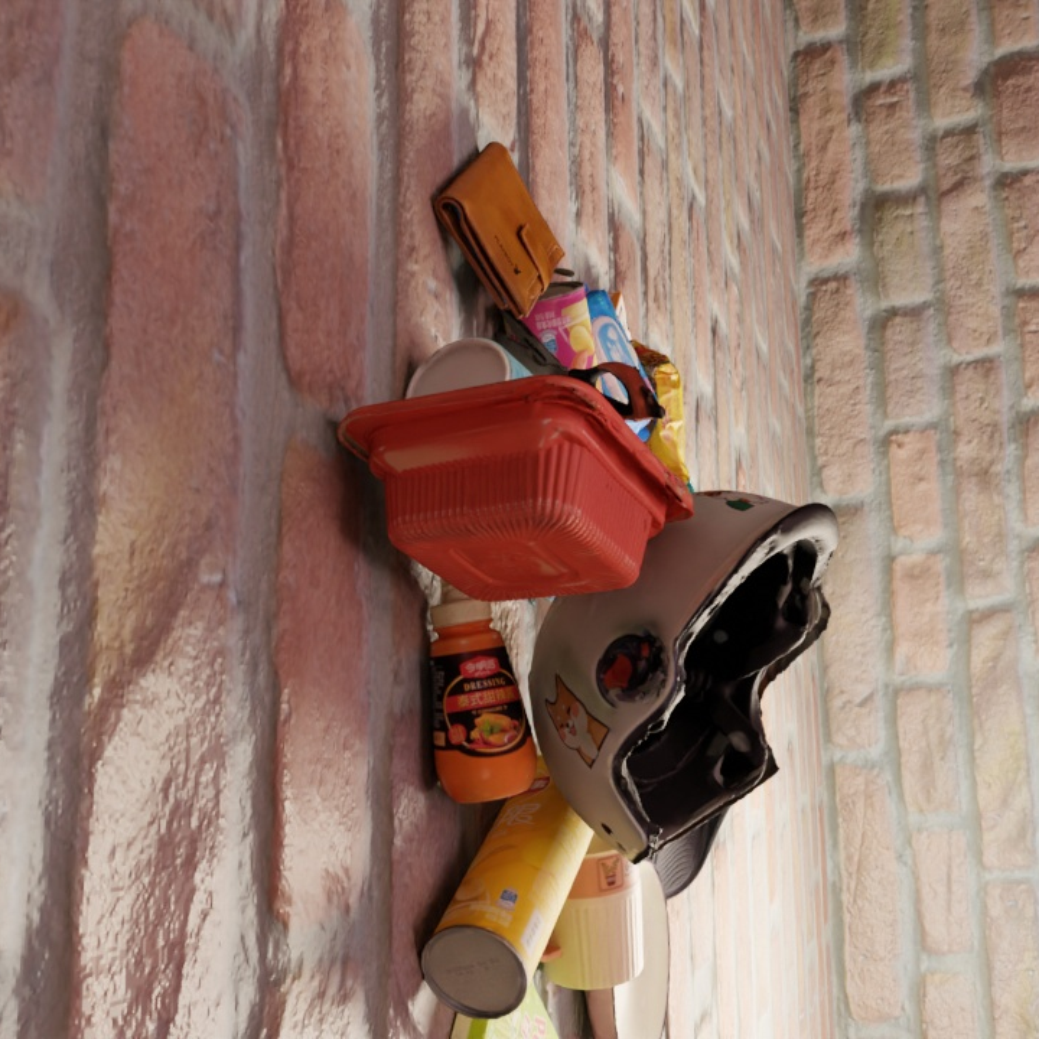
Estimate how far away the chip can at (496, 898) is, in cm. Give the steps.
Edges: (566, 802), (453, 1009)
Physical size across the view ≈ 16.1 cm
Apparent size = √((566 - 453)² + (1009 - 802)²) = 236 px
Focal length ≈ 1320 px
Depth = focal length · physical size / apparent size = 1320 · 16.1 / 236 = 90.1 cm
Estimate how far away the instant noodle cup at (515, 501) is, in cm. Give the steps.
Edges: (382, 490), (686, 490)
Physical size across the view ≈ 17.8 cm
Apparent size = 686 - 382 = 304 px
Depth = focal length · physical size / apparent size = 1320 · 17.8 / 304 = 77.3 cm
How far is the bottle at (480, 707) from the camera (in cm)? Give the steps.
Edges: (445, 586), (511, 797)
Physical size across the view ≈ 14.4 cm
Apparent size = √((511 - 445)² + (797 - 586)²) = 221 px
Depth = focal length · physical size / apparent size = 1320 · 14.4 / 221 = 86.0 cm
